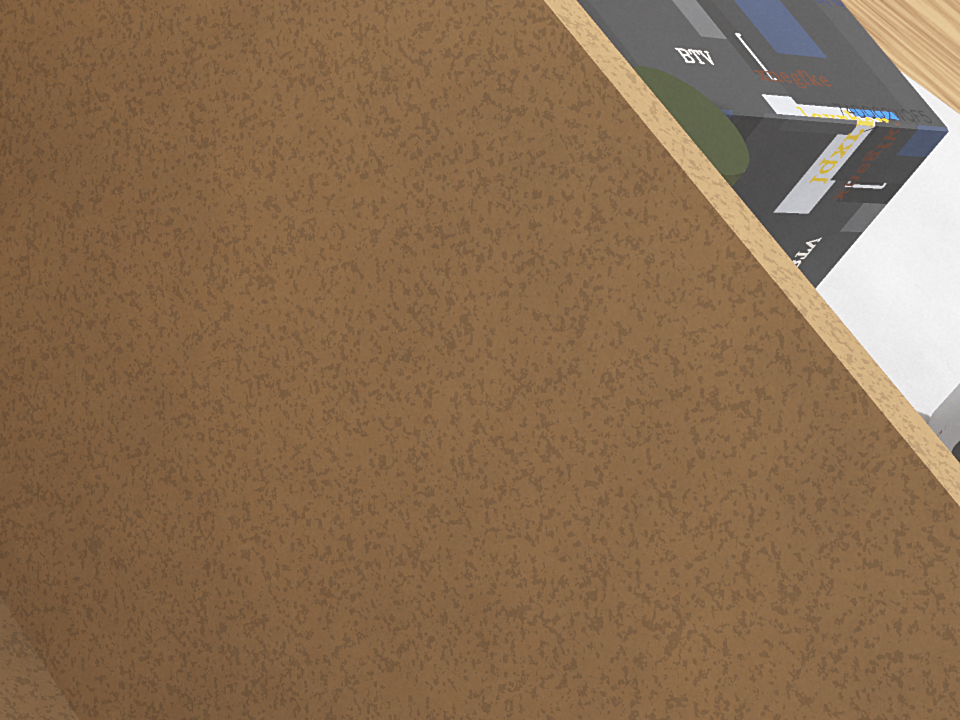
The distance between the lens and point (130, 687) is 21 inches.
Point (333, 37) sits 20 inches from the camera.
Point (501, 274) lies at roughly 19 inches from the camera.
